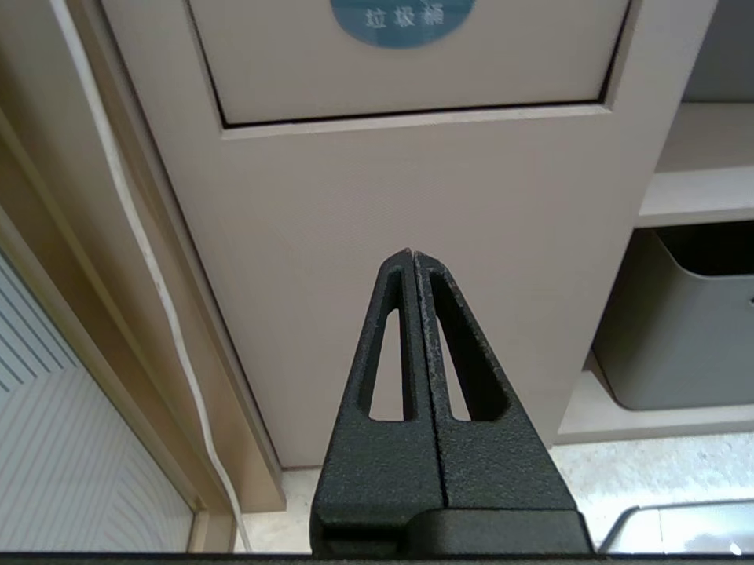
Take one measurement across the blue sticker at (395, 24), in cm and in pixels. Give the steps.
Physical size ≈ 8.4 cm
Edges: (339, 24), (461, 24)
Size in pixels = 461 - 339 = 122 px
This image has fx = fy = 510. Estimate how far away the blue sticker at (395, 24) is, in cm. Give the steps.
Distance from the camera = focal length × physical size / size in pixels = 510 × 8.4 / 122 = 35.1 cm
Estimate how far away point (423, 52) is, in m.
0.365
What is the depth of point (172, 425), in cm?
56.2
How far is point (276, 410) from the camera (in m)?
0.677
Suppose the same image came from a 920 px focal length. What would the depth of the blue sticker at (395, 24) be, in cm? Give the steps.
Distance from the camera = focal length × physical size / size in pixels = 920 × 8.4 / 122 = 63.3 cm
